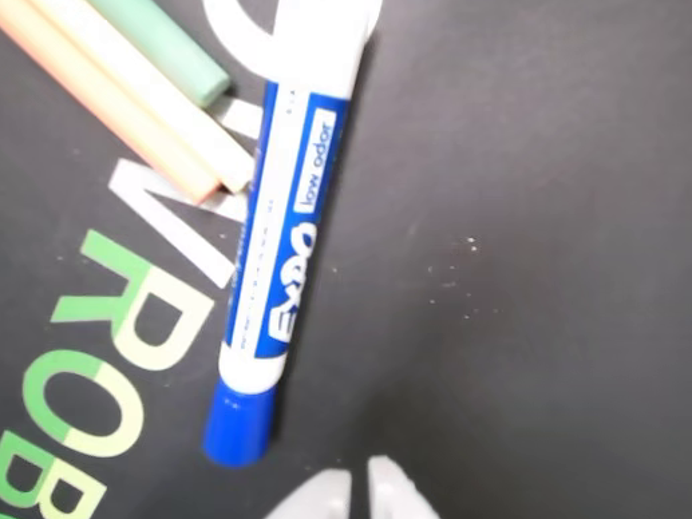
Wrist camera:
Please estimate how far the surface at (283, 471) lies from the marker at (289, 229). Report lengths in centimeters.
8.6 cm

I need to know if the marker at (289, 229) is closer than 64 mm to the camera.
No

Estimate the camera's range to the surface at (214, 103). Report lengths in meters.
0.110 m

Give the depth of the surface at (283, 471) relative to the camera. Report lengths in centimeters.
14.6 cm

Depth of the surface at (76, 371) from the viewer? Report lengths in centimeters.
14.0 cm

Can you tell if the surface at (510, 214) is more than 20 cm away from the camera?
No

